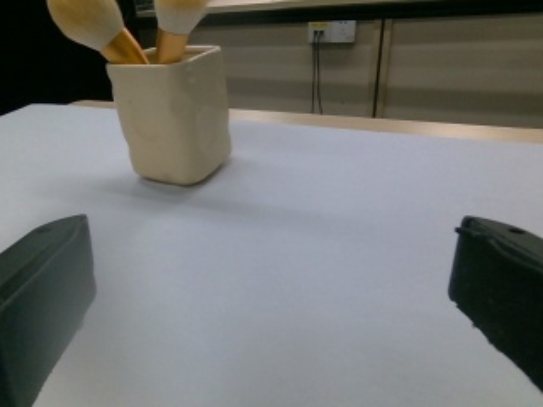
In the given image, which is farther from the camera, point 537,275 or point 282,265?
point 282,265

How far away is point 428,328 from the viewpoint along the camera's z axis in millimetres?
194

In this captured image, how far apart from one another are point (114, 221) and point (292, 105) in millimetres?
1356

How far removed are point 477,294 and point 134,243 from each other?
230mm

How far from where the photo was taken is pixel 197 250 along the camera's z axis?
0.254m

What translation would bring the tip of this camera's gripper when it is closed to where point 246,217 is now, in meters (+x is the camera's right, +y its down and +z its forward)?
(-0.018, 0.005, 0.173)

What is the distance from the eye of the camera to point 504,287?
0.257 feet

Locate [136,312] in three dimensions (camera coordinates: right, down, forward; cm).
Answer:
(-7.8, 6.3, 20.7)

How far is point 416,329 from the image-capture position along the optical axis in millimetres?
193

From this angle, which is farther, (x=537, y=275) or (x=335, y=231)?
(x=335, y=231)

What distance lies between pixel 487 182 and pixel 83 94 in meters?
1.235

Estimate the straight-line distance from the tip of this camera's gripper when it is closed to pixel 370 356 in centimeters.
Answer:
10.7

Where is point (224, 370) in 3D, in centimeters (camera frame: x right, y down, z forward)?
(-2.3, 8.0, 17.5)

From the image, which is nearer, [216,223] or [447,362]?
[447,362]

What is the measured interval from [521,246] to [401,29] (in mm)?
1431

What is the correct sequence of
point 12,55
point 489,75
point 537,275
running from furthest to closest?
point 489,75
point 12,55
point 537,275

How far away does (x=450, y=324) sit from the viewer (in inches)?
7.67

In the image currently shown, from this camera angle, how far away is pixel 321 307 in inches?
8.14

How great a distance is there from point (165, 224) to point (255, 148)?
15.2cm

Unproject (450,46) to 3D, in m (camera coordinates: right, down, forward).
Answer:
(0.598, -0.529, 1.294)

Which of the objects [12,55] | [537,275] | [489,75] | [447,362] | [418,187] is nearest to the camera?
[537,275]

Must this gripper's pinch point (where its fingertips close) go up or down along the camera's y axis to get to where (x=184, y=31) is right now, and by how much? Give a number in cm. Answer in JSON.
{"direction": "up", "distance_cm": 12.9}

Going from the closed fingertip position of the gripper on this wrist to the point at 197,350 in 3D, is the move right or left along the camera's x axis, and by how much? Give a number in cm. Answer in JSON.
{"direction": "left", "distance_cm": 3.6}

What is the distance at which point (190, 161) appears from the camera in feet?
1.027

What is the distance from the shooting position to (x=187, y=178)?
1.050ft

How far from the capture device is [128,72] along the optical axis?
0.282 meters

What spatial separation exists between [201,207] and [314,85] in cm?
129.8
